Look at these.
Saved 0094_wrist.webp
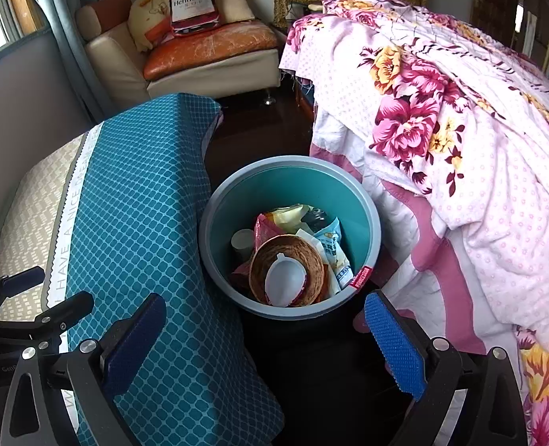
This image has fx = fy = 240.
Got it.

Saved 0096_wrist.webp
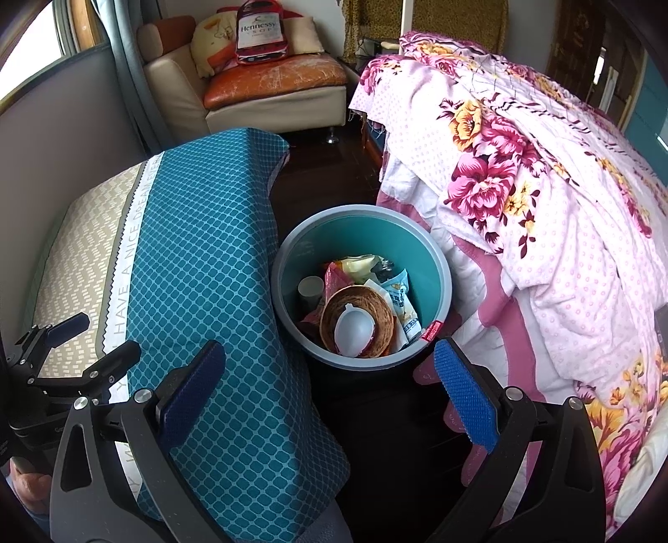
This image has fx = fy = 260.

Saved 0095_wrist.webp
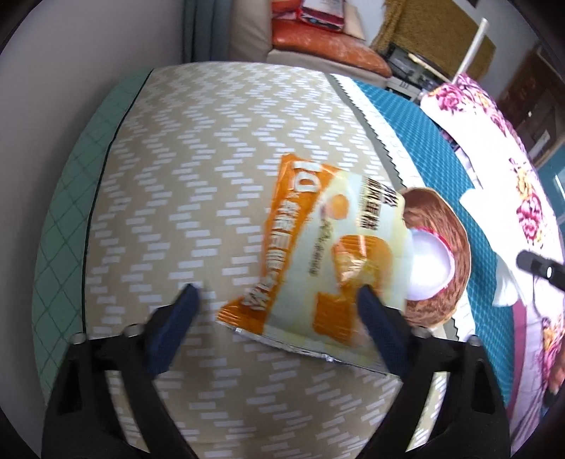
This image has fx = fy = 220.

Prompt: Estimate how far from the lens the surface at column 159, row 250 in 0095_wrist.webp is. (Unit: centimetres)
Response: 12.8

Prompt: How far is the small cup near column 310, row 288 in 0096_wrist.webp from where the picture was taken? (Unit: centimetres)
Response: 40.2

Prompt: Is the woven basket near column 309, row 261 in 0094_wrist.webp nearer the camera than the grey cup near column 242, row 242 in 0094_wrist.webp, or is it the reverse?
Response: woven basket

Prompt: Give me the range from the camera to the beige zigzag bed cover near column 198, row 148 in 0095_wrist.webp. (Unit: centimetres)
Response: 16.9

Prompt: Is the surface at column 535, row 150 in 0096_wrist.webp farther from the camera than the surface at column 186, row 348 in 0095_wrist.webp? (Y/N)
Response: Y

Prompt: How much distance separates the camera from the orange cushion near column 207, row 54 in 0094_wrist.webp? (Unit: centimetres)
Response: 86.0

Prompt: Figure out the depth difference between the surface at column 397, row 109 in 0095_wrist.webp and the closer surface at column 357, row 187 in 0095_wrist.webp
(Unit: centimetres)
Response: 17.5

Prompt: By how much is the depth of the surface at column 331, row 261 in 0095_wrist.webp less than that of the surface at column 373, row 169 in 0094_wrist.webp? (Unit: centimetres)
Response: 24.2

